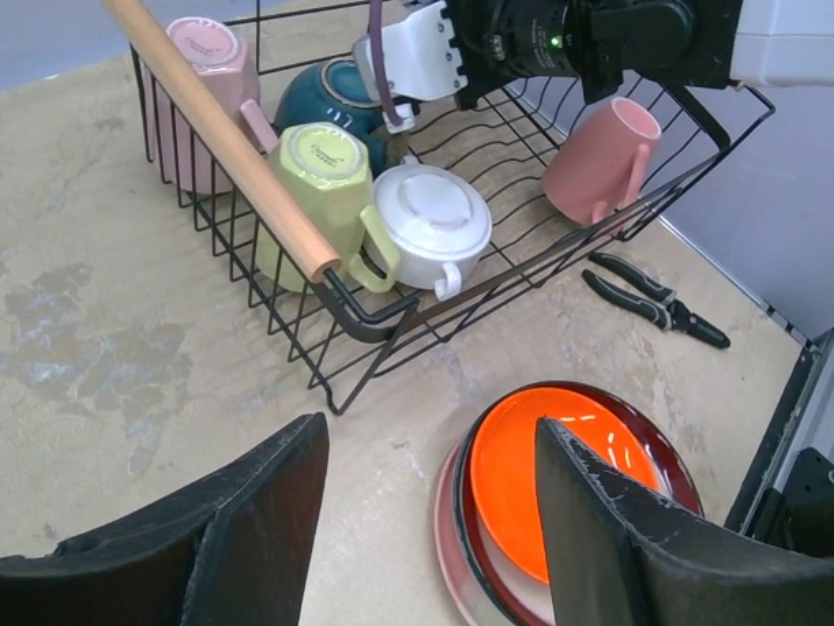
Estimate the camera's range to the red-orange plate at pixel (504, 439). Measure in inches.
17.3 inches
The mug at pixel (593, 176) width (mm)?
121 millimetres
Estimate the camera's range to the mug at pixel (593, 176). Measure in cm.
55.8 centimetres
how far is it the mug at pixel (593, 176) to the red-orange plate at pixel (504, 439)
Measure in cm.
27.3 centimetres
